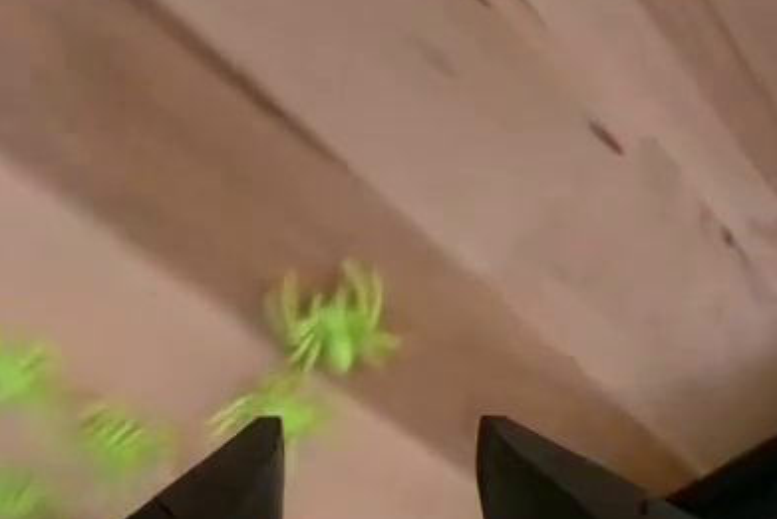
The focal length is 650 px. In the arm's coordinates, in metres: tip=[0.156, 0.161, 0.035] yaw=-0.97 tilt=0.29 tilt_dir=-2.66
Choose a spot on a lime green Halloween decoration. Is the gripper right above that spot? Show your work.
Lime green Halloween decoration: at (330, 335)
Spot straight below the gripper: (383, 298)
Error right in the image ≈ -0.012 m
Error up in the image ≈ -0.010 m
Image right, in the arm's axes = (cos(yaw), sin(yaw)) = (cos(-0.97), sin(-0.97)) = (0.565, -0.825)
Image up, in the arm's axes = (-sin(yaw), cos(yaw)) = (0.825, 0.565)
Move = error right × image right + error up × image up = -0.012 × (0.565, -0.825) + (-0.010) × (0.825, 0.565) = (-0.015, 0.004) m
New position = tip + move = (0.156, 0.161) + (-0.015, 0.004) = (0.141, 0.165) m
Length of the move = √((-0.015)² + 0.004²) = 0.016 m
Lined up (within 0.02 m)? 0.016 < 0.02, so yes
